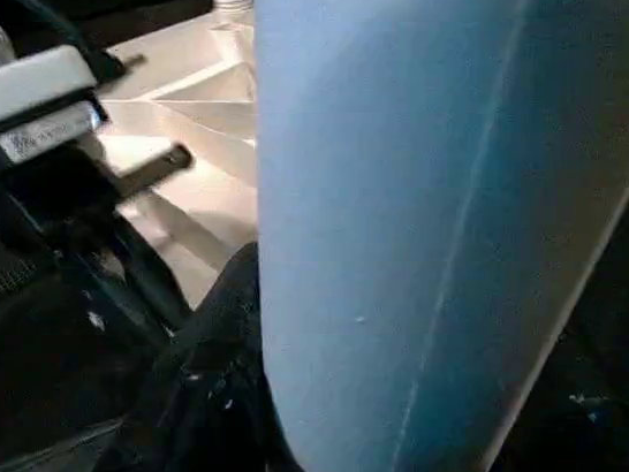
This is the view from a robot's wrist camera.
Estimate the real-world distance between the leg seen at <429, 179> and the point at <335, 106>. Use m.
about 0.01m
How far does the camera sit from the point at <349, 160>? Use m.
about 0.05m
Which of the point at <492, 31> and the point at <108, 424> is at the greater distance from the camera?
the point at <108, 424>
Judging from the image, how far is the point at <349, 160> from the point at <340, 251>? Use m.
about 0.01m
